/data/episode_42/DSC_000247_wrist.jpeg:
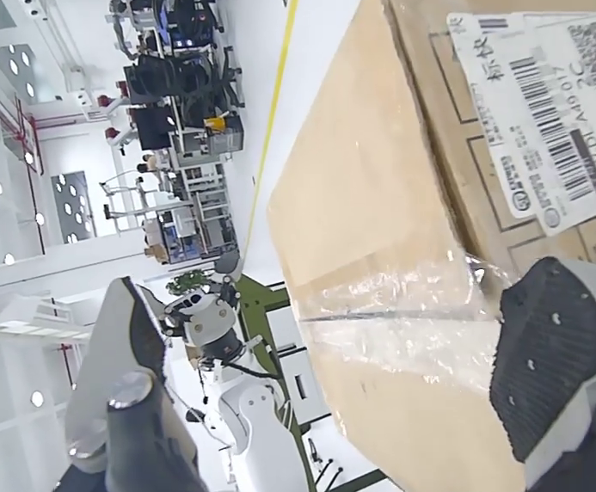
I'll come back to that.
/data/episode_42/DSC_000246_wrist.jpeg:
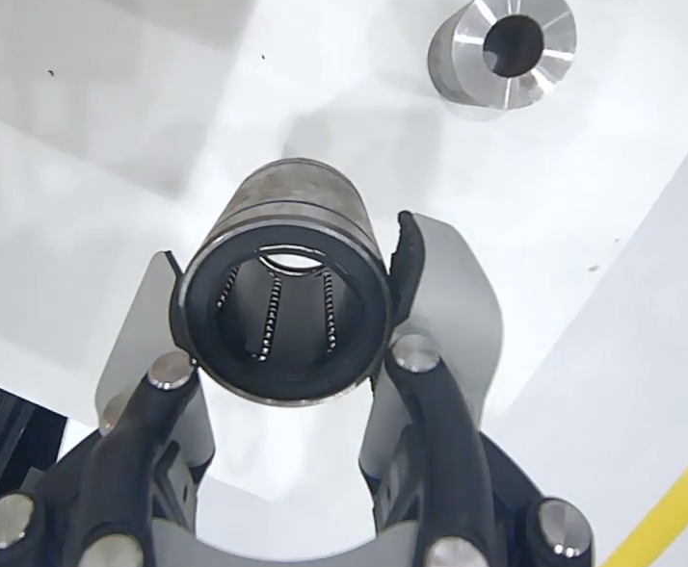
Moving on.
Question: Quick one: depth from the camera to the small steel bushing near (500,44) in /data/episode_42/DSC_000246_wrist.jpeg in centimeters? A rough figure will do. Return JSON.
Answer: {"result_cm": 14}

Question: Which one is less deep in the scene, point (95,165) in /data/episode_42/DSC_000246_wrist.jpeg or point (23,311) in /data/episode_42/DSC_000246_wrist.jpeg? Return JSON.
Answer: {"result": "point (95,165) in /data/episode_42/DSC_000246_wrist.jpeg"}

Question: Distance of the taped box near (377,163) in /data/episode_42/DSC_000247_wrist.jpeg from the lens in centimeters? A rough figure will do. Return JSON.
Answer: {"result_cm": 17}

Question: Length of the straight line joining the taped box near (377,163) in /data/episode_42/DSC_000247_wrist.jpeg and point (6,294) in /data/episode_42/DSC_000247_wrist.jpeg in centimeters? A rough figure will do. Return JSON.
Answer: {"result_cm": 734}

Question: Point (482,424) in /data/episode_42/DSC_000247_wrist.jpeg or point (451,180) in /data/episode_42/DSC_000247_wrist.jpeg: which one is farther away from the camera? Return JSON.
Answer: {"result": "point (482,424) in /data/episode_42/DSC_000247_wrist.jpeg"}

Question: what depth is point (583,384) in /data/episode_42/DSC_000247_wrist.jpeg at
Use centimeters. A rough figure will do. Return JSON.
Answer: {"result_cm": 7}

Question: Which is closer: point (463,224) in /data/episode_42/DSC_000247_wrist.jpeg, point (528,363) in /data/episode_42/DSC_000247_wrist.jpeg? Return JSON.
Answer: {"result": "point (528,363) in /data/episode_42/DSC_000247_wrist.jpeg"}

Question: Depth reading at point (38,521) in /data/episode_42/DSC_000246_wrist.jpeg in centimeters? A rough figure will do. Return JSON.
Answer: {"result_cm": 7}

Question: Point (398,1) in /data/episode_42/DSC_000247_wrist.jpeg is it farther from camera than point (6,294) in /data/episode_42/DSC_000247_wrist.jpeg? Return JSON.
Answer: {"result": false}

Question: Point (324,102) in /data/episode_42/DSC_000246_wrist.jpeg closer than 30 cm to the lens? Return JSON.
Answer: {"result": true}

